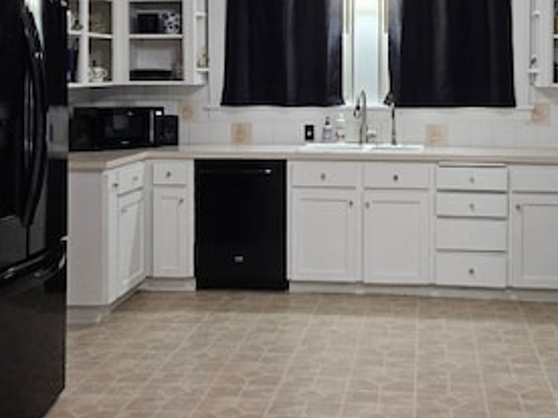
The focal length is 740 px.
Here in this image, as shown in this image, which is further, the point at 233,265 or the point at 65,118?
the point at 233,265

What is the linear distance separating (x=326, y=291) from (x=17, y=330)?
2.31 meters

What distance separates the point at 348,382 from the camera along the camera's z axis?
11.4 ft

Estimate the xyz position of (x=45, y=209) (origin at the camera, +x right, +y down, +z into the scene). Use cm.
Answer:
(-90, -1, 304)

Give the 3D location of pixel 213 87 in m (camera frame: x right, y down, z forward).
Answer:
(-0.47, -0.88, 5.38)

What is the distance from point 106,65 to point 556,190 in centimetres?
306

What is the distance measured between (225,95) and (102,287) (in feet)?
5.52

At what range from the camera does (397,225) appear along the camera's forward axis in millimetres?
4650

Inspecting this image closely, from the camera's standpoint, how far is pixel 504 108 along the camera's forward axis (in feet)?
16.2

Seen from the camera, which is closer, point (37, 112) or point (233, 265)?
point (37, 112)

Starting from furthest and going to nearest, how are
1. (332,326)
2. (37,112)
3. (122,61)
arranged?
(122,61), (332,326), (37,112)

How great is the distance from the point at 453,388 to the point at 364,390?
1.29ft

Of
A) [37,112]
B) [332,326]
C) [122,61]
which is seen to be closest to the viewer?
[37,112]

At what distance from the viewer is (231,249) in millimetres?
4871

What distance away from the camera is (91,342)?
4.09m

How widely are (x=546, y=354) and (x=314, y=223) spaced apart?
165 centimetres

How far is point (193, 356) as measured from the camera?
384cm

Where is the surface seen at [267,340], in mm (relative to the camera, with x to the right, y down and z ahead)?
(-44, 665, 4028)

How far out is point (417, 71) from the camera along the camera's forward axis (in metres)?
5.03

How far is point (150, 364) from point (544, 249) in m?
2.36

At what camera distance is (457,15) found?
489 centimetres

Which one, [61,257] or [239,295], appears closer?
[61,257]

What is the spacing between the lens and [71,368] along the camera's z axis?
3741 millimetres
